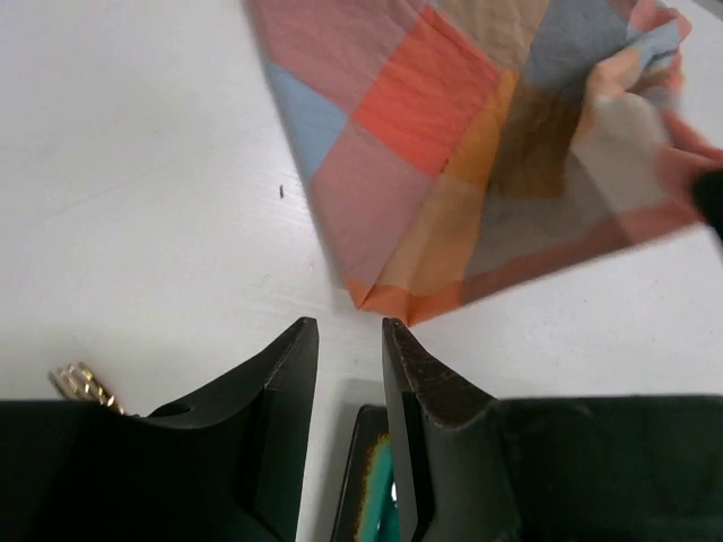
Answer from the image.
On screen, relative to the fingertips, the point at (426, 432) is lower.
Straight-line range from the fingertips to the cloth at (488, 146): 0.26m.
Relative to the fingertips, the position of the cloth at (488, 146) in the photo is higher.
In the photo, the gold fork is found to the left of the gripper.
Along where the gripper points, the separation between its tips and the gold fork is 0.04m.
